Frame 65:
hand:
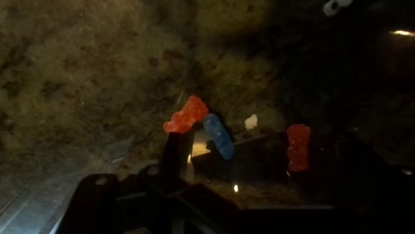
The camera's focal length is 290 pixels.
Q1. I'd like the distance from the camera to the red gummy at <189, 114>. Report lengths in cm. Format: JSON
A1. {"result_cm": 16.5}

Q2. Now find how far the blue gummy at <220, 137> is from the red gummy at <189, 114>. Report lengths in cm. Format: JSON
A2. {"result_cm": 2.2}

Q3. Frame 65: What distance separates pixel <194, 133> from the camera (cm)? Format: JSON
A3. {"result_cm": 17.6}

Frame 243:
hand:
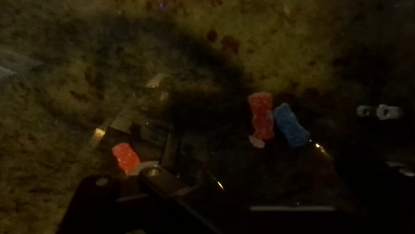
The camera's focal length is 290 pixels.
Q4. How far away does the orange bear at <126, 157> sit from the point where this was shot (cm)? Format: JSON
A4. {"result_cm": 17.1}

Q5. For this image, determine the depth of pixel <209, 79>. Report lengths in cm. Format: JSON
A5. {"result_cm": 16.4}

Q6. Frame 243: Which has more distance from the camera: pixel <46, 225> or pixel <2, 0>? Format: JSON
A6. {"result": "pixel <46, 225>"}

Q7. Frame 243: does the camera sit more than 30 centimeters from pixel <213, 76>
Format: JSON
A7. {"result": false}

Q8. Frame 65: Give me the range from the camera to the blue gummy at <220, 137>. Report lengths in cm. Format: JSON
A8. {"result_cm": 16.7}

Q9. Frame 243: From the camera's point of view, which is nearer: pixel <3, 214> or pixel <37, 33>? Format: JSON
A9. {"result": "pixel <37, 33>"}

